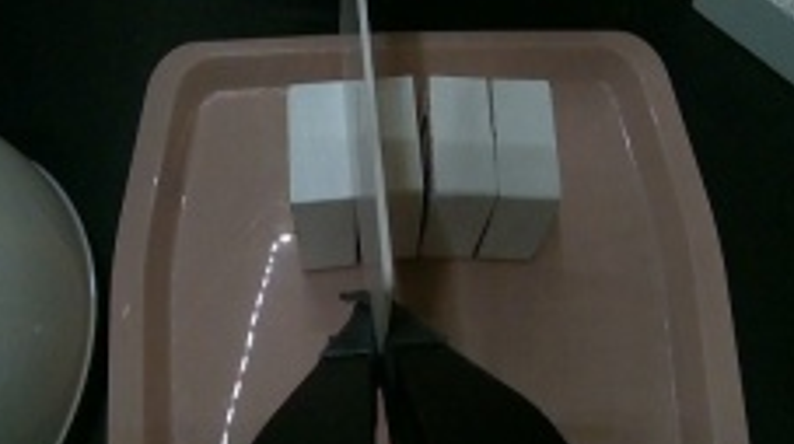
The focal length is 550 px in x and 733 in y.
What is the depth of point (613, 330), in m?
0.20
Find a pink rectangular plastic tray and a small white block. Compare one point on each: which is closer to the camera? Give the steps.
Pink rectangular plastic tray: at (620, 326), depth ≈ 19.9 cm
Small white block: at (526, 162), depth ≈ 17.4 cm
Comparison: 17.4 < 19.9
Closer: small white block
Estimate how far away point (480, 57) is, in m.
0.22
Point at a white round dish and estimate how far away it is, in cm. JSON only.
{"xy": [8, 288], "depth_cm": 16.3}
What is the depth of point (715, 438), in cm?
17.8
